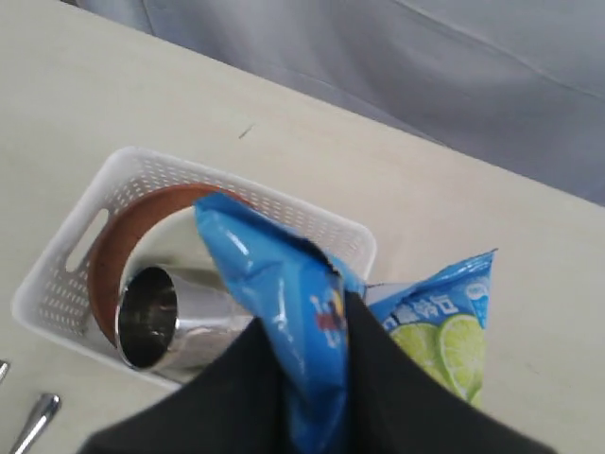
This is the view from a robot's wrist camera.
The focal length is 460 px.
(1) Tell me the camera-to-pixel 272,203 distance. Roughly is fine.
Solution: About 14 inches.
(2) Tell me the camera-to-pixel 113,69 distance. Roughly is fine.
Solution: About 20 inches.
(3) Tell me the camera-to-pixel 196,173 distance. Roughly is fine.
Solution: About 14 inches.
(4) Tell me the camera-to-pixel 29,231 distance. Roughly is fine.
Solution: About 17 inches.
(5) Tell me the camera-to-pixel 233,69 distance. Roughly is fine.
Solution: About 20 inches.
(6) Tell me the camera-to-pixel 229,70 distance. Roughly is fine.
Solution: About 20 inches.
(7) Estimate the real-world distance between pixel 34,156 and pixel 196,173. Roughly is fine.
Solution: About 8 inches.
